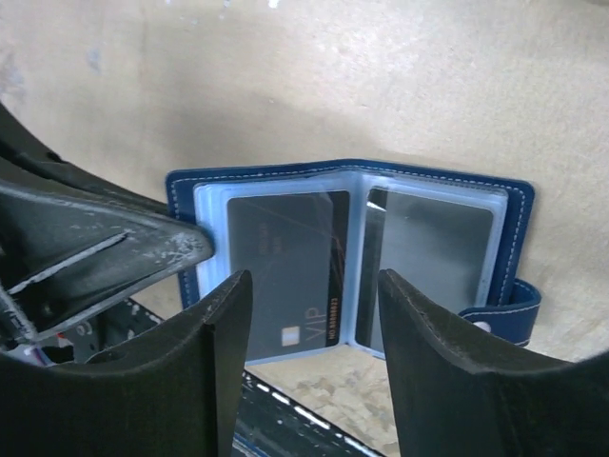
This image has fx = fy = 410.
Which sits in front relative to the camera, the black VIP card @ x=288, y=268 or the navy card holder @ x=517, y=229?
The navy card holder
